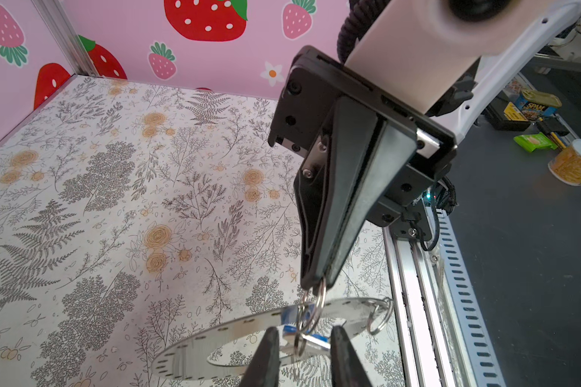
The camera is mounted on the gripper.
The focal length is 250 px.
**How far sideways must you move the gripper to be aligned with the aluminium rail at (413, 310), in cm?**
Right by 16.1 cm.

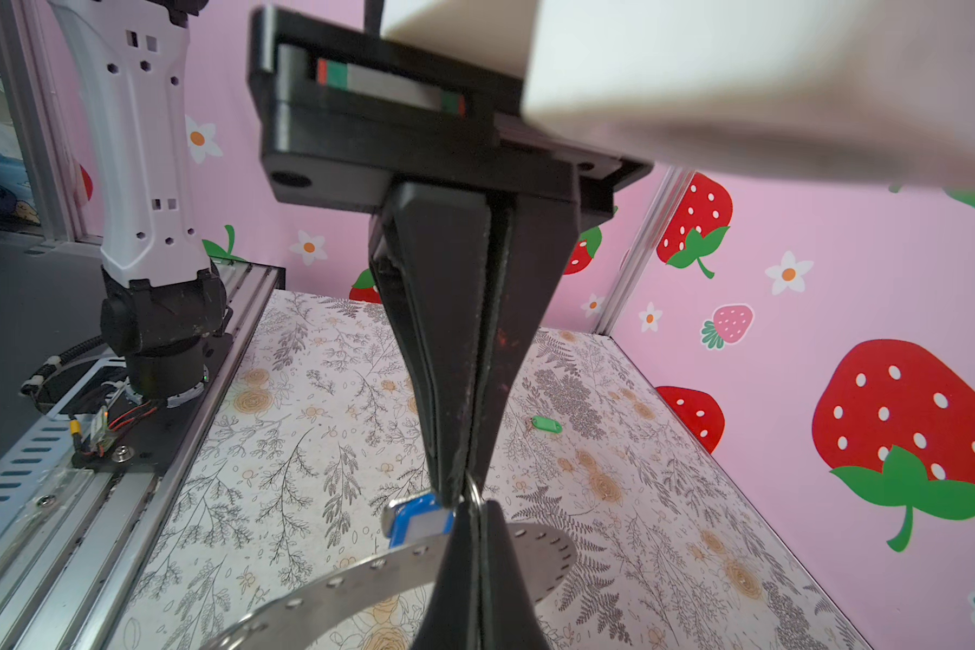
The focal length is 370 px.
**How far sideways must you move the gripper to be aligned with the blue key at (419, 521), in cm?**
Left by 1.7 cm.

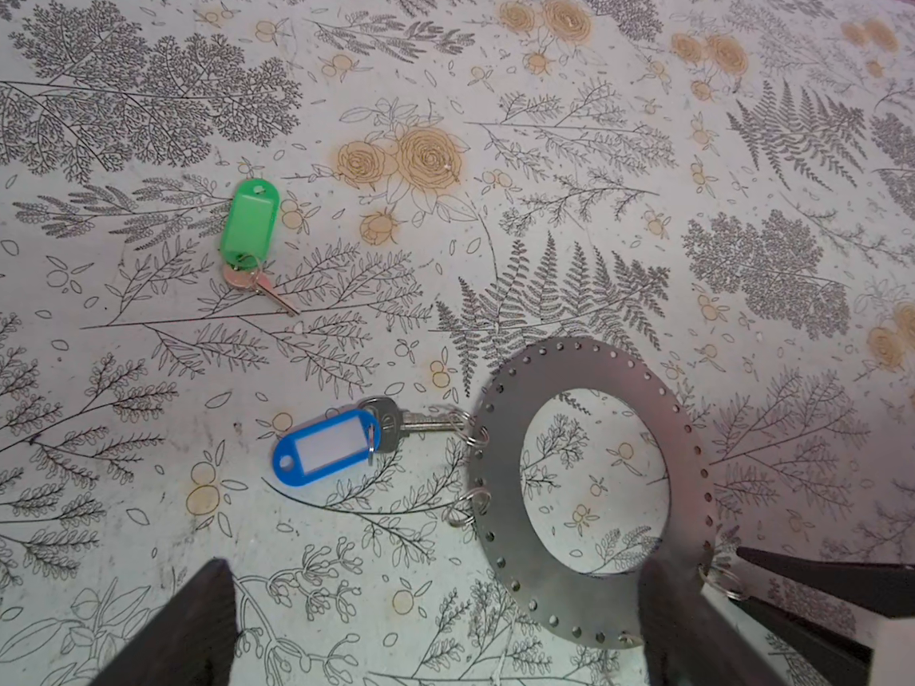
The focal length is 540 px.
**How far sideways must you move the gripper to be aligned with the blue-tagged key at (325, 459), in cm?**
Left by 5.0 cm.

